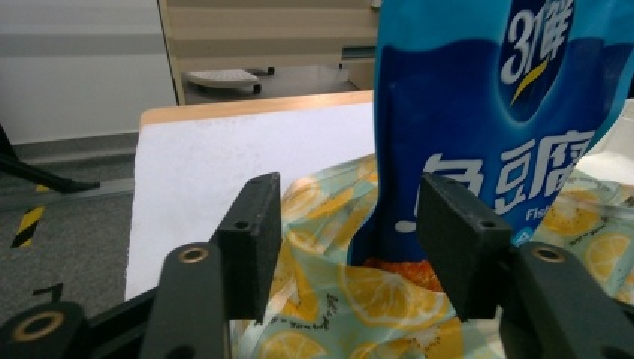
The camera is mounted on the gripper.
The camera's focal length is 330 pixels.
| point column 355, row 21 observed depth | 1546 millimeters |
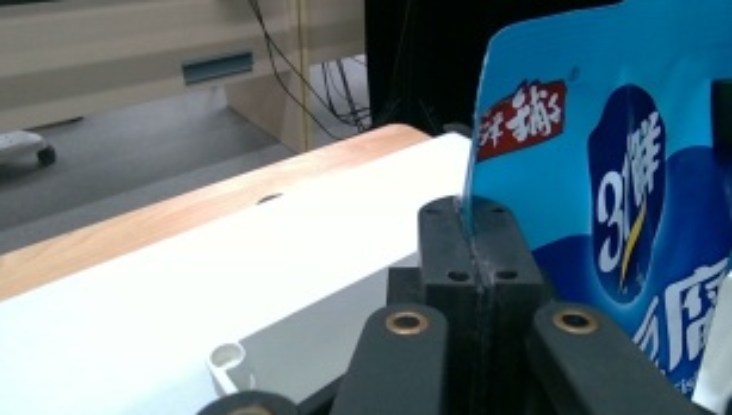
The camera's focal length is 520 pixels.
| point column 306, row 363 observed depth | 313 millimeters |
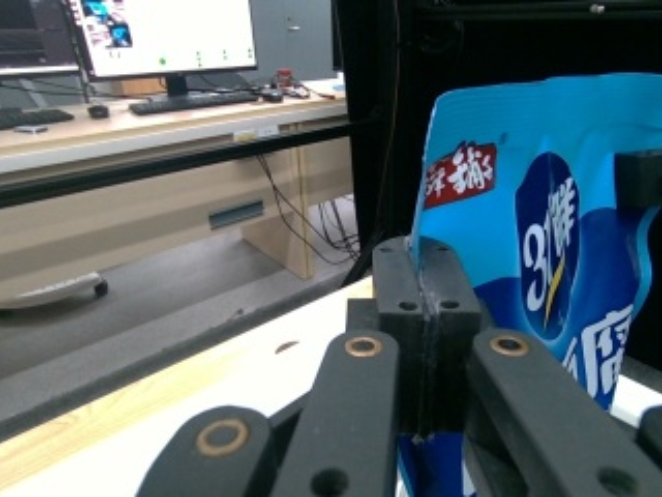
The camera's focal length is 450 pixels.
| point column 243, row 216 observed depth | 1684 millimeters |
